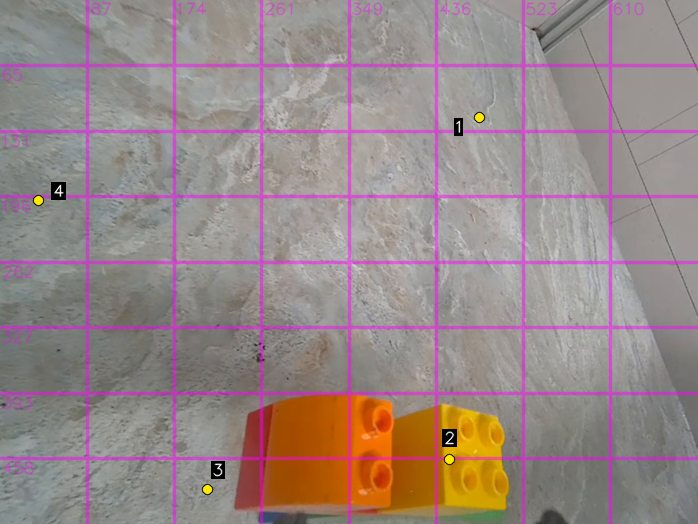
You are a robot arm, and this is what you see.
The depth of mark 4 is 25.1 centimeters.
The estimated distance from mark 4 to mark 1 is 42.4 centimeters.
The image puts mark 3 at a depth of 24.9 centimeters.
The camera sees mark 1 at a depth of 53.5 centimeters.
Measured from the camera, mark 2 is 16.6 centimeters away.
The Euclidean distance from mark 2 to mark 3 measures 13.5 centimeters.
